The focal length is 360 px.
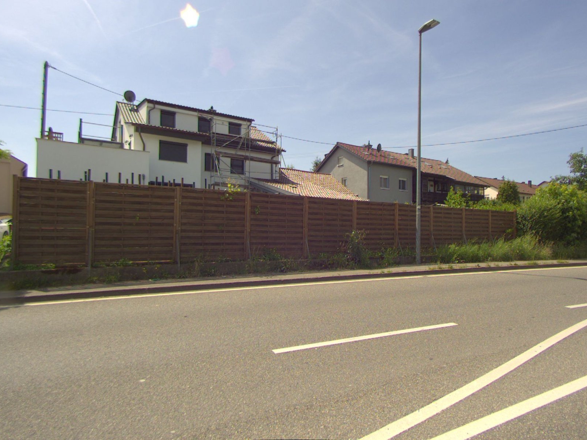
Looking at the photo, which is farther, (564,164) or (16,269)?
(564,164)

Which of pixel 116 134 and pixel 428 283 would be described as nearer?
pixel 428 283

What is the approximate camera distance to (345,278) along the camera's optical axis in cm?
914

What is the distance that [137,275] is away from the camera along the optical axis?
27.2 ft

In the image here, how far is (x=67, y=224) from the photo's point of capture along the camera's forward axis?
789 centimetres

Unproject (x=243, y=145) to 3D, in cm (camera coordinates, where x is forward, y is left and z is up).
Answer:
(2652, 364, 524)

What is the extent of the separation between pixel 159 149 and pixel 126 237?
15.4 metres

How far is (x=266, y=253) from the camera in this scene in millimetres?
10157

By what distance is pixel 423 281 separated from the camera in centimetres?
890

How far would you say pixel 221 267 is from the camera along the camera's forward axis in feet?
30.5

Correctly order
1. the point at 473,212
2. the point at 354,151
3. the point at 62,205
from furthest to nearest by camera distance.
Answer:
the point at 354,151 > the point at 473,212 > the point at 62,205

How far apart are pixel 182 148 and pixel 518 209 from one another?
62.3 ft

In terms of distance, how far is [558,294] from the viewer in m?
7.60

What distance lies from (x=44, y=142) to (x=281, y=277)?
15055 mm

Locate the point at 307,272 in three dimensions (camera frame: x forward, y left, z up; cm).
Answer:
(941, -37, -132)

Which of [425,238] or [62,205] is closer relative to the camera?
[62,205]

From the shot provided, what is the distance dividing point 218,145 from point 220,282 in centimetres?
1994

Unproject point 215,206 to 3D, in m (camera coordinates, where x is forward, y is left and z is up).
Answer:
(9.52, 2.03, 0.34)

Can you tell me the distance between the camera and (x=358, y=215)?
11990 millimetres

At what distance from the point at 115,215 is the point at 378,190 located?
3140 cm

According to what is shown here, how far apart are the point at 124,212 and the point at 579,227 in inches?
782

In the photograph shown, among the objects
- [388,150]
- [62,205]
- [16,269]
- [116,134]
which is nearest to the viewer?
[16,269]

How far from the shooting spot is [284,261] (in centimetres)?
1021
